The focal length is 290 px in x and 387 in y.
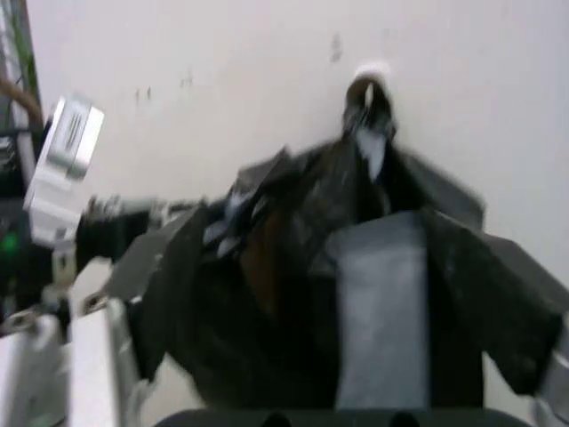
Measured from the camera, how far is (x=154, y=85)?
0.579 meters

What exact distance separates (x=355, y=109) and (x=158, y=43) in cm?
40.1

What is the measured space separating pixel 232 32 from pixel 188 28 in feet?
0.311

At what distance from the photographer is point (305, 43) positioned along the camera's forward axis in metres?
0.468

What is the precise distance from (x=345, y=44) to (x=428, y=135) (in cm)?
16.3

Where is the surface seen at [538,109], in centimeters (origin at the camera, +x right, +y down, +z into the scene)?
(33.6, -10.4, 37.3)

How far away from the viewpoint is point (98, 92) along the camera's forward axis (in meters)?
0.632

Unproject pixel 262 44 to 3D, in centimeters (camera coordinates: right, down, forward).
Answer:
(-3.0, -21.9, 49.3)

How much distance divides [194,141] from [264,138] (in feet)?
0.485

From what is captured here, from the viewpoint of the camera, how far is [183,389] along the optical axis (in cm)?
64.3

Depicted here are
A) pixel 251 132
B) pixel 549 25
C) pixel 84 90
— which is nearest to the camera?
pixel 549 25

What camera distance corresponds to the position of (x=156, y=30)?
1.845ft

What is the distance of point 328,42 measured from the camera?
456 millimetres

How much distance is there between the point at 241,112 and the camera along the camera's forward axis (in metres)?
0.521

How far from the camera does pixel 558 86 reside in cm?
36.3

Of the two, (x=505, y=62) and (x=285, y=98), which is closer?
(x=505, y=62)

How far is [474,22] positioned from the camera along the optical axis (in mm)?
386

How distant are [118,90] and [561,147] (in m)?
0.758

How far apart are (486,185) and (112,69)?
70.7 centimetres

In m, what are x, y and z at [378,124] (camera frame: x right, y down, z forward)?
(0.135, -0.094, 0.398)

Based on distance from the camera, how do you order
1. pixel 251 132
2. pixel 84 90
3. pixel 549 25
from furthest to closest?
pixel 84 90, pixel 251 132, pixel 549 25

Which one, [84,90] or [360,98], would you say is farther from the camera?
[84,90]
